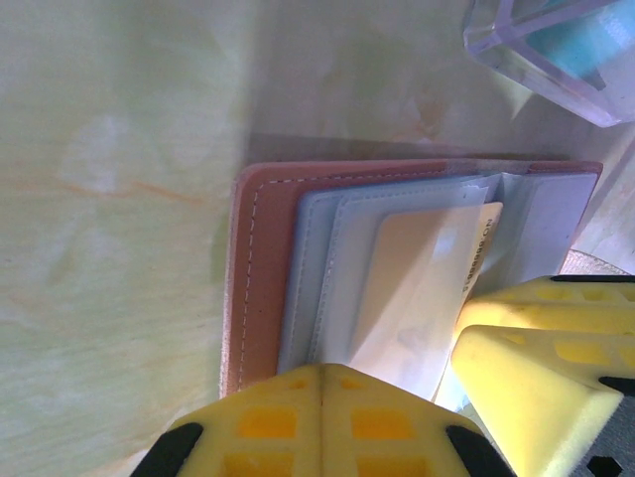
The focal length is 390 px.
Query: Quick one: depth of the spot at pixel (357, 390)?
Result: 7.6 centimetres
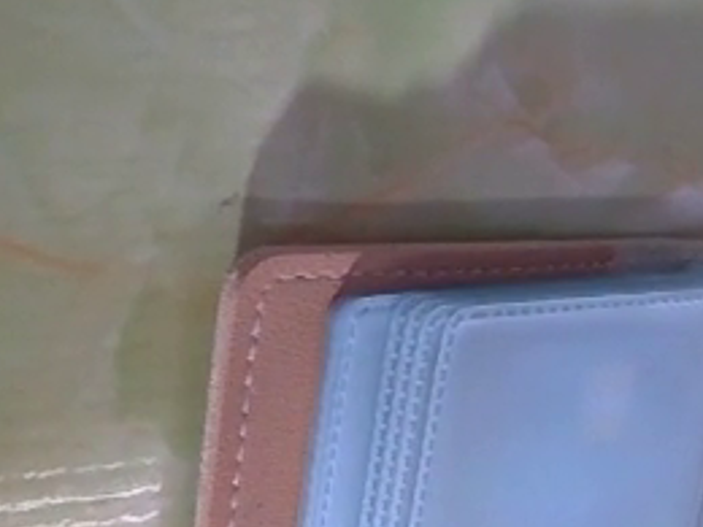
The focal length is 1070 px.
Query: Quick one: depth of the spot at pixel (574, 220)?
Result: 14.4 centimetres
